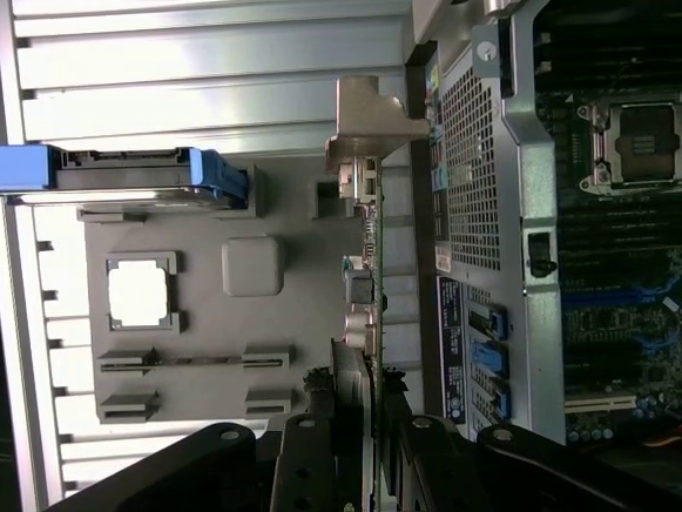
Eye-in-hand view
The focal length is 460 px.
Question: What's the distance from my viewpoint to point (201,363)? No need to be exact.
Answer: 352 mm

Question: Compute the depth of point (309,490) in camera coordinates. No need to be exact.
Answer: 79 mm

Question: Which one is farther, camera-wise: point (117,453) or point (426,22)?
Answer: point (117,453)

Question: For my depth test, please say which of point (615,374) and point (98,154) is the farther object.
Answer: point (615,374)

Question: how far is it point (117,453) to point (426,22)
No need to be exact.
Answer: 400 mm

